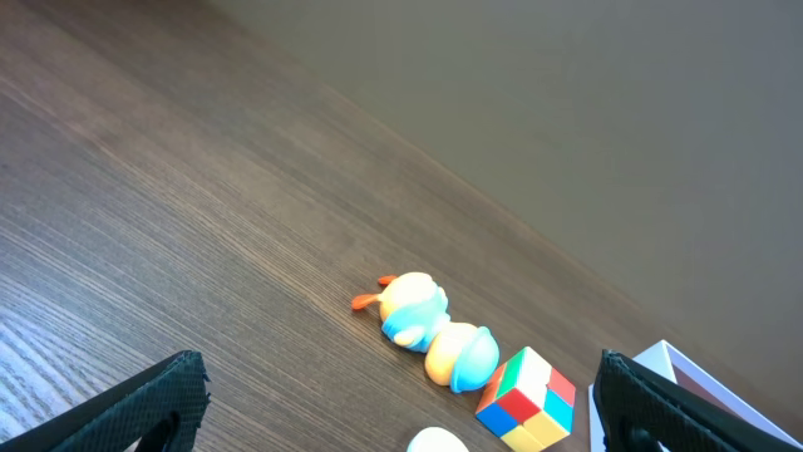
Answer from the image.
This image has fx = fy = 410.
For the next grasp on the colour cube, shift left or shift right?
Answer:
Right
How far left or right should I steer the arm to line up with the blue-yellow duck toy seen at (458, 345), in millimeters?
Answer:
42 mm to the right
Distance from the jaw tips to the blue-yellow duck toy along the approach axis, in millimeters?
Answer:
162 mm
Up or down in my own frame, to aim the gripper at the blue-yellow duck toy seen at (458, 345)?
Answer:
Down
